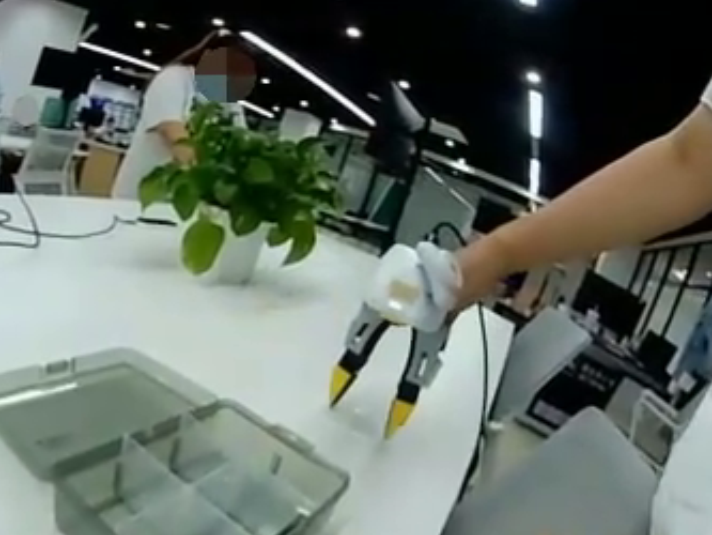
Looking at the spot at pixel [133, 223] and the spot at pixel [54, 328], the camera sits closer to the spot at pixel [54, 328].
Looking at the spot at pixel [593, 324] and the spot at pixel [409, 75], the camera sits closer to the spot at pixel [593, 324].
From the viewpoint of this photo, the spot at pixel [576, 371] is 275.4 centimetres away.
In this photo, of the spot at pixel [308, 300] and the spot at pixel [272, 491], the one closer to the camera is the spot at pixel [272, 491].
The vector from the spot at pixel [54, 328] to the spot at pixel [576, 371] has a length of 304.0 centimetres.
The real-world distance between the spot at pixel [272, 491] and the spot at pixel [308, 300] is approximately 59.8 centimetres.
